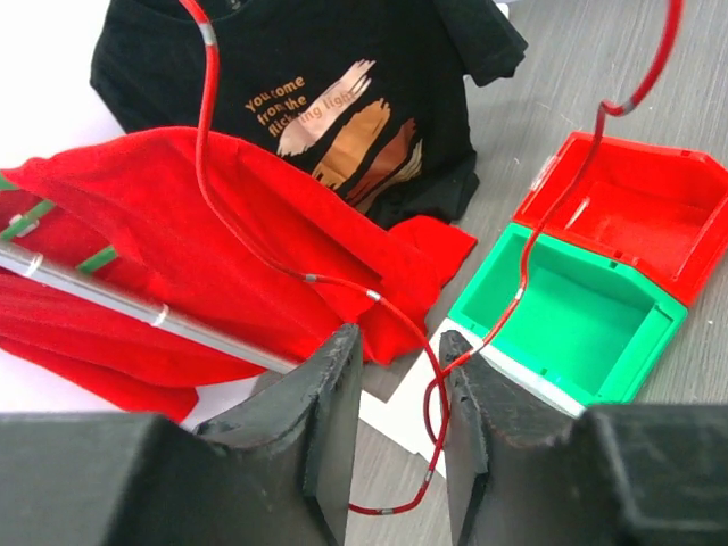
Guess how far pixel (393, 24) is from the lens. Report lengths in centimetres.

Somewhere near 51.4 cm.

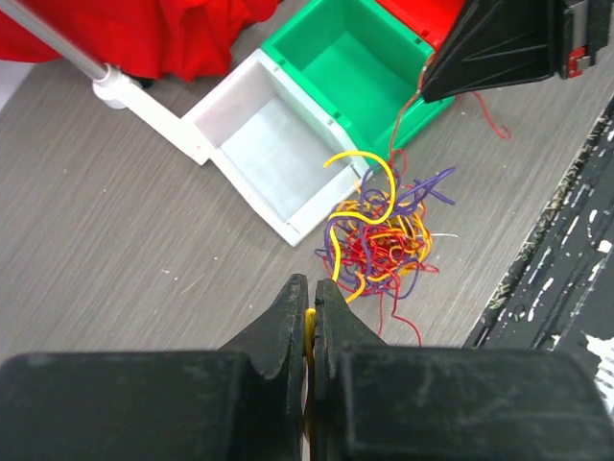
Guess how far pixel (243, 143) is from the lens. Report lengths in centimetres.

Somewhere near 52.1 cm.

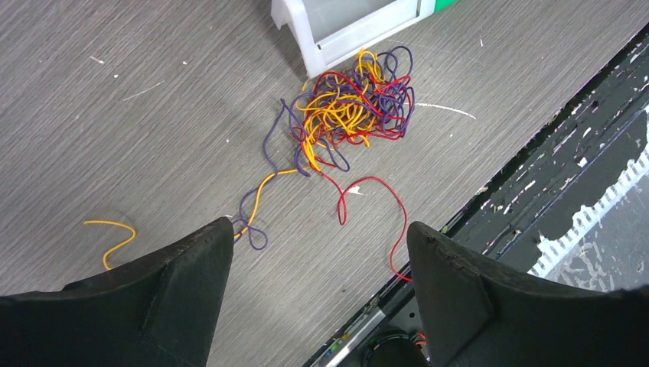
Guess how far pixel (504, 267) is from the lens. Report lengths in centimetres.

Somewhere near 9.1 cm.

